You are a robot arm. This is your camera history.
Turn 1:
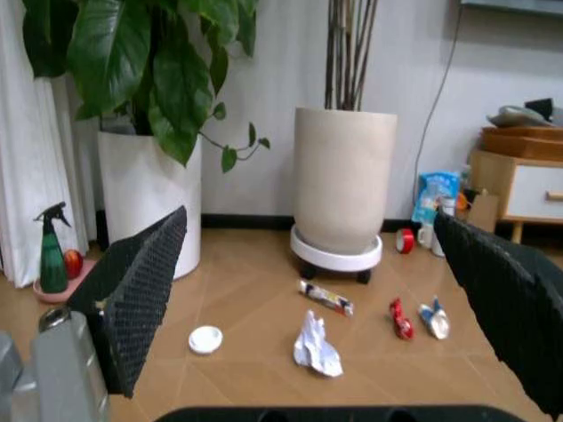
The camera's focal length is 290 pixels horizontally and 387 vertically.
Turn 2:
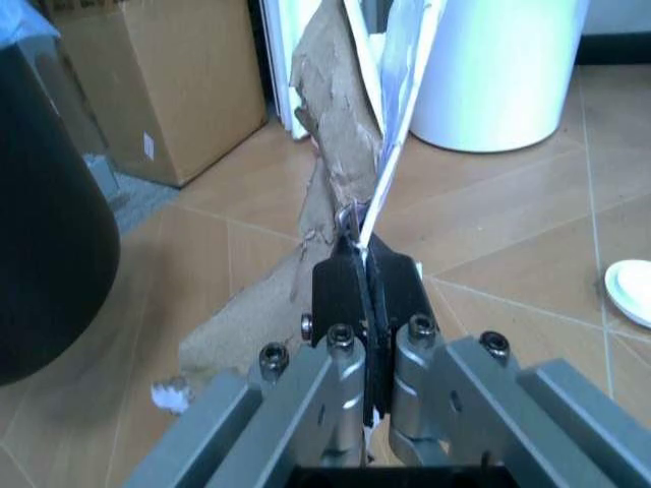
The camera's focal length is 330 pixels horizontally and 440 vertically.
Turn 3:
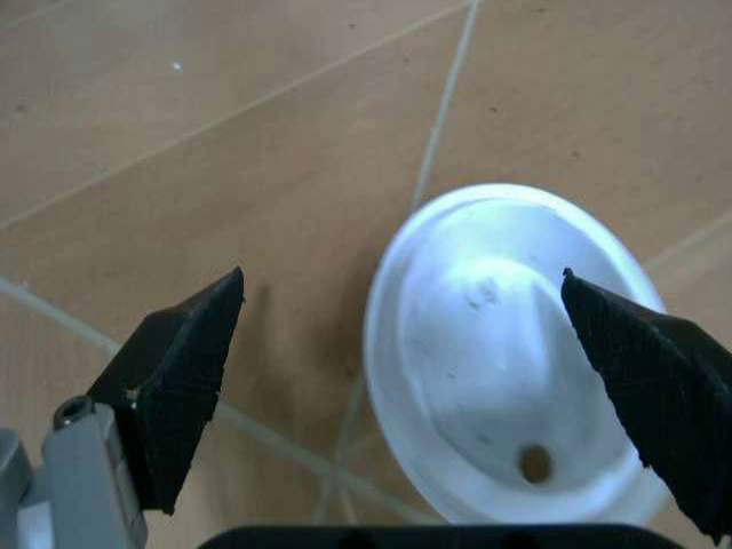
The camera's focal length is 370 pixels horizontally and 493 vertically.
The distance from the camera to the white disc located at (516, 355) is 14 centimeters.
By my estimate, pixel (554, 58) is 20 centimeters from the camera.
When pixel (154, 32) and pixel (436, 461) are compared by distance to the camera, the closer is pixel (436, 461).
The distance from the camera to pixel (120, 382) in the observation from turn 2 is 44 centimeters.
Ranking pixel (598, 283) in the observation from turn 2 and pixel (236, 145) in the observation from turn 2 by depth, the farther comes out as pixel (236, 145) in the observation from turn 2.
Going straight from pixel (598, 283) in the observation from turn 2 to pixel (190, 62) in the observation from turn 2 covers 83 centimeters.
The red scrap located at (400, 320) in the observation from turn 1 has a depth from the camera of 92 centimeters.
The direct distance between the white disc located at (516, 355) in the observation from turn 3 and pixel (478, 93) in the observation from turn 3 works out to 12 centimeters.
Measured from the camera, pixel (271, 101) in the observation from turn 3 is 21 centimeters away.
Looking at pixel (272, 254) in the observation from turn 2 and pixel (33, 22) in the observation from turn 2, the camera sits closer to pixel (33, 22) in the observation from turn 2.
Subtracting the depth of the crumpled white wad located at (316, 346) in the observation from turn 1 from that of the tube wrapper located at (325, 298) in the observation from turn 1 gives 23 centimeters.
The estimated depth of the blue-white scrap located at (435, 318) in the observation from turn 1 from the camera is 92 centimeters.
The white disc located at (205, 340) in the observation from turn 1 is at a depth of 82 centimeters.
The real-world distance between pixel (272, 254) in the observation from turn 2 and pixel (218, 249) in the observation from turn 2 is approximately 11 centimeters.
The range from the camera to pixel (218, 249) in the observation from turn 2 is 61 centimeters.
